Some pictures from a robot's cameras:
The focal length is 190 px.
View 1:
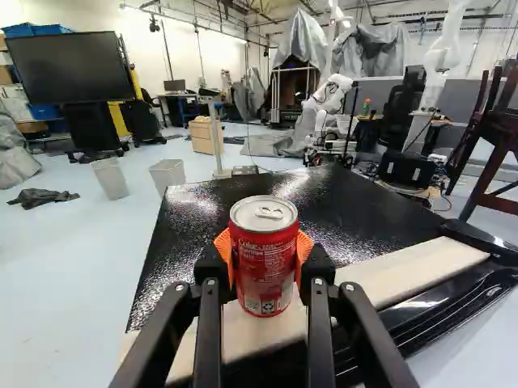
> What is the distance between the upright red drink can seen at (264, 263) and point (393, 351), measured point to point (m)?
0.09 meters
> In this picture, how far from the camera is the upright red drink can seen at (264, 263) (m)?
0.15 meters
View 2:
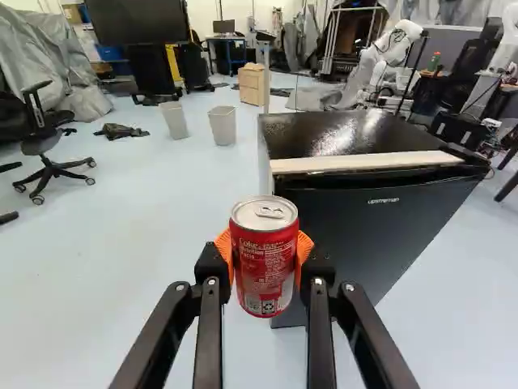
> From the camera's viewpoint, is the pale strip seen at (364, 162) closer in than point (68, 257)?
yes
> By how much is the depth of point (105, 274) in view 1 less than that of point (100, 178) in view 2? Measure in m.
0.59 meters
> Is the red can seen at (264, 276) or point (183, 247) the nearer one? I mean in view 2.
the red can seen at (264, 276)
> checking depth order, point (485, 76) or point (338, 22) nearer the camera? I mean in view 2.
point (485, 76)
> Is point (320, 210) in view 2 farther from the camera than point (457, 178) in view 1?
no
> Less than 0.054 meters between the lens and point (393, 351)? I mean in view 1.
no
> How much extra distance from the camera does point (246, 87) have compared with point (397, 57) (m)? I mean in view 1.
4.08 meters
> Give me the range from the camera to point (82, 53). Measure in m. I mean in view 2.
2.92 meters
